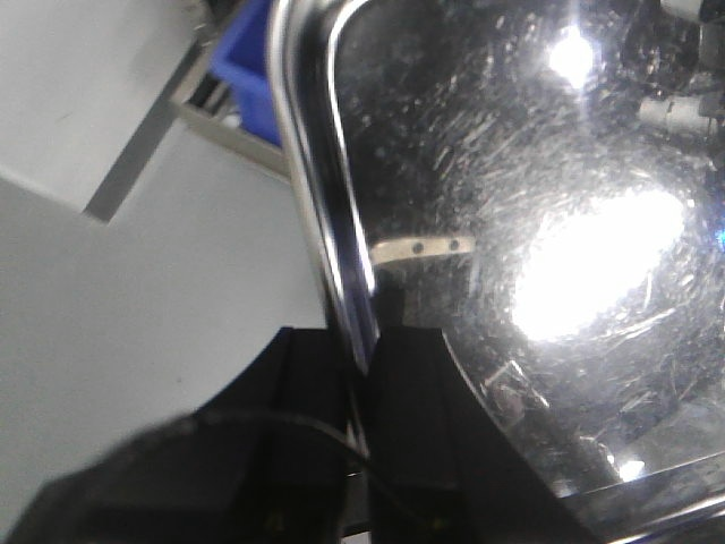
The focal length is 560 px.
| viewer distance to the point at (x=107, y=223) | 113.5 centimetres |
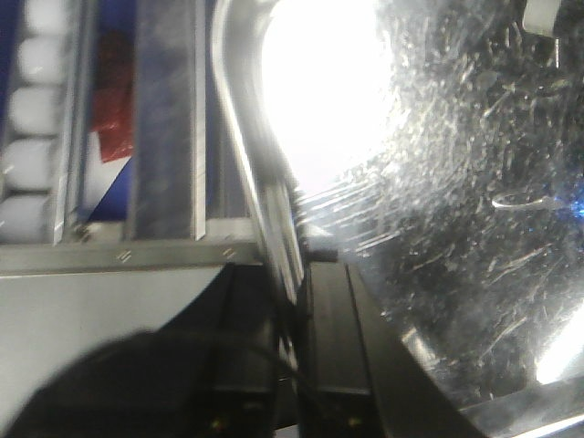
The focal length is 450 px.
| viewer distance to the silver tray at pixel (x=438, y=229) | 21.5 centimetres |
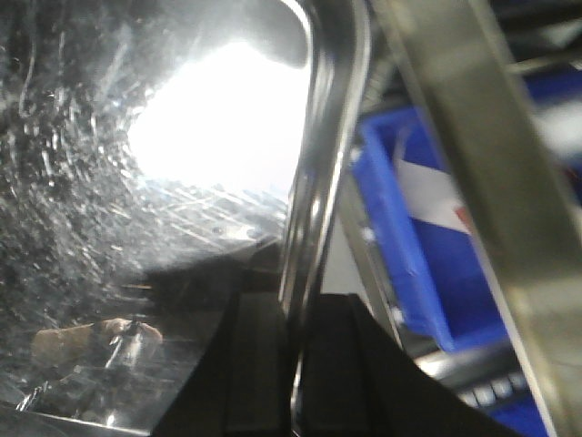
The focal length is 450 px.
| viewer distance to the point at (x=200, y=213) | 16.5 centimetres |
